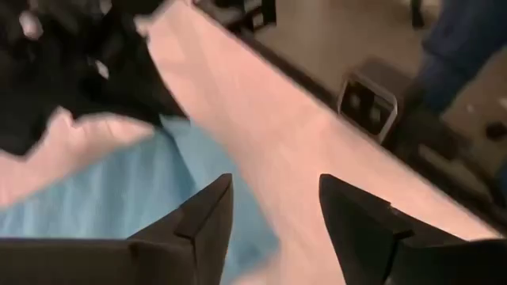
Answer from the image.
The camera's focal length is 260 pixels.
What planar nudge makes the fingers point straight at the cloth at pixel (x=112, y=199) in inches? Roughly is fine. Digits only. Use signs: + is left and down.
5, 2
Robot, how far forward along the gripper's axis is the cloth at pixel (x=112, y=199) from your fingertips in inches? Roughly is fine. Digits only.
3
